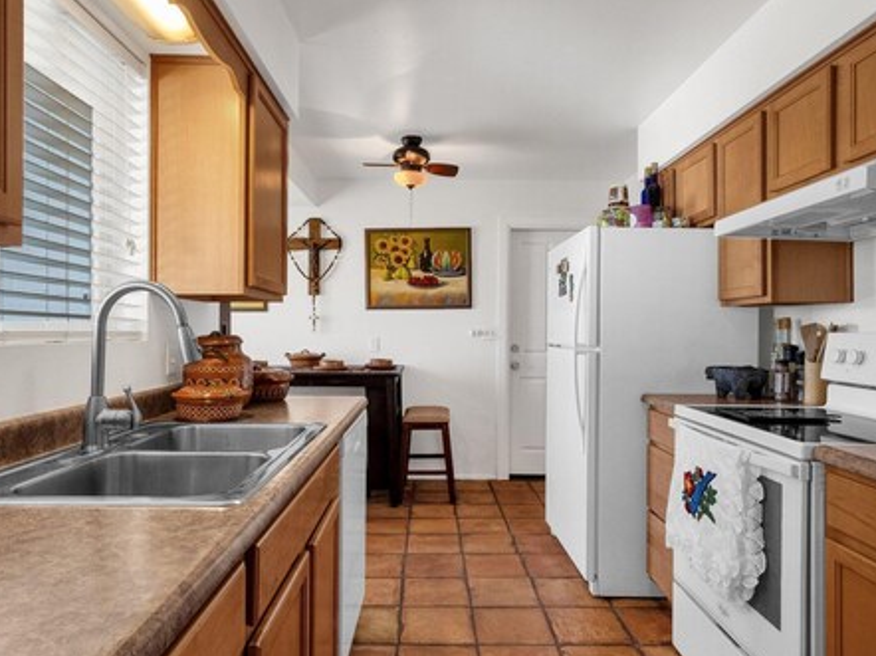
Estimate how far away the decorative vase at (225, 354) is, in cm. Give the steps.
Opposite edges: (183, 369), (253, 391)
Actual span: about 22.8 cm
Apparent span = sqrt((253 - 183)^2 + (391 - 369)^2) = 73 px
Focal length: about 640 px
Distance from the camera = focal length * actual span / apparent span = 640 * 22.8 / 73 = 199.9 cm
